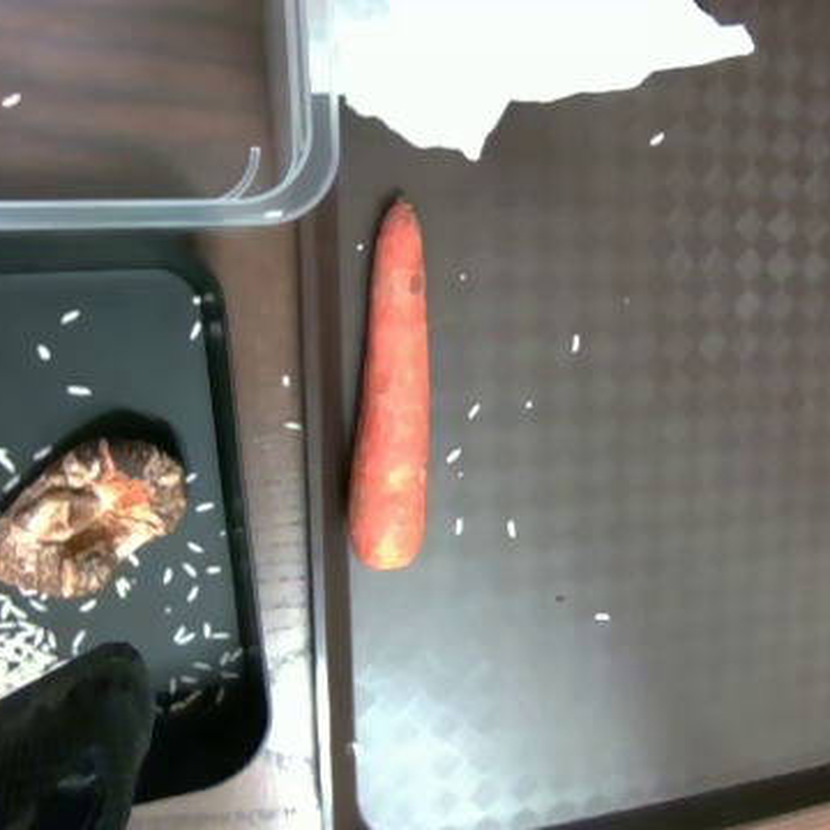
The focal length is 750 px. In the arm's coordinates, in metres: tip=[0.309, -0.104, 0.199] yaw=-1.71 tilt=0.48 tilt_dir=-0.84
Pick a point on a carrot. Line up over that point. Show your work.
Carrot: at (386, 506)
Spot straight below the gripper: (337, 453)
Error right in the image ≈ 0.016 m
Error up in the image ≈ -0.017 m
Image right, in the arm's axes = (cos(yaw), sin(yaw)) = (cos(-1.71), sin(-1.71)) = (-0.139, -0.990)
Image up, in the arm's axes = (-sin(yaw), cos(yaw)) = (0.990, -0.139)
Move = error right · image right + error up · image up = 0.016 · (-0.139, -0.990) + (-0.017) · (0.990, -0.139) = (-0.019, -0.013) m
Goal = tip + move = (0.309, -0.104) + (-0.019, -0.013) = (0.290, -0.117) m
Distance to move = √((-0.019)² + (-0.013)²) = 0.023 m
Lined up to begin with (within 0.02 m)? 0.023 ≥ 0.02, so no
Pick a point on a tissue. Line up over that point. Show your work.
Tissue: at (441, 58)
Spot straight below the gripper: (337, 453)
Error right in the image ≈ 0.033 m
Error up in the image ≈ 0.141 m
Image right, in the arm's axes = (cos(yaw), sin(yaw)) = (cos(-1.71), sin(-1.71)) = (-0.139, -0.990)
Image up, in the arm's axes = (-sin(yaw), cos(yaw)) = (0.990, -0.139)
Move = error right · image right + error up · image up = 0.033 · (-0.139, -0.990) + 0.141 · (0.990, -0.139) = (0.135, -0.052) m
Goal = tip + move = (0.309, -0.104) + (0.135, -0.052) = (0.444, -0.156) m
Distance to move = √(0.135² + (-0.052)²) = 0.145 m
Lined up to begin with (within 0.02 m)? 0.145 ≥ 0.02, so no
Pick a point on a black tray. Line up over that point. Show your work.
Black tray: at (5, 280)
Spot straight below the gripper: (337, 453)
Error right in the image ≈ -0.109 m
Error up in the image ≈ 0.063 m
Image right, in the arm's axes = (cos(yaw), sin(yaw)) = (cos(-1.71), sin(-1.71)) = (-0.139, -0.990)
Image up, in the arm's axes = (-sin(yaw), cos(yaw)) = (0.990, -0.139)
Move = error right · image right + error up · image up = -0.109 · (-0.139, -0.990) + 0.063 · (0.990, -0.139) = (0.078, 0.099) m
Goal = tip + move = (0.309, -0.104) + (0.078, 0.099) = (0.387, -0.005) m
Distance to move = √(0.078² + 0.099²) = 0.126 m
Lined up to begin with (within 0.02 m)? 0.126 ≥ 0.02, so no
